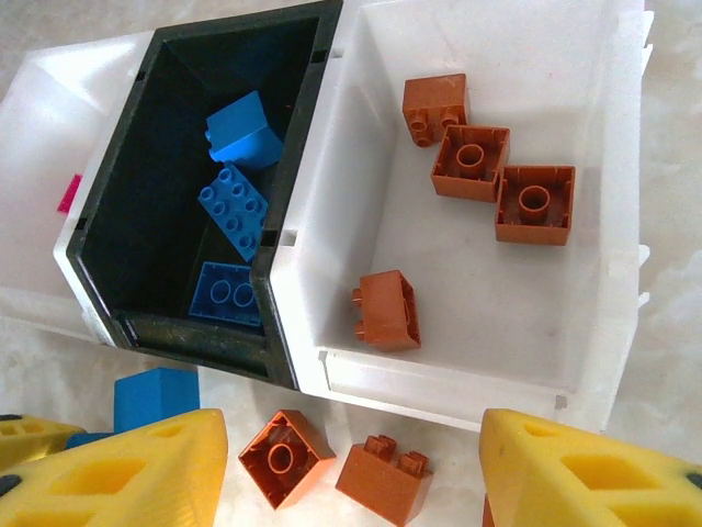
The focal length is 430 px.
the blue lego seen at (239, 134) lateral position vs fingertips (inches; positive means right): -3
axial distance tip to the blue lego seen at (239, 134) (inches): 8
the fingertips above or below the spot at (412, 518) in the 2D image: above
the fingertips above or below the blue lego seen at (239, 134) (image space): below
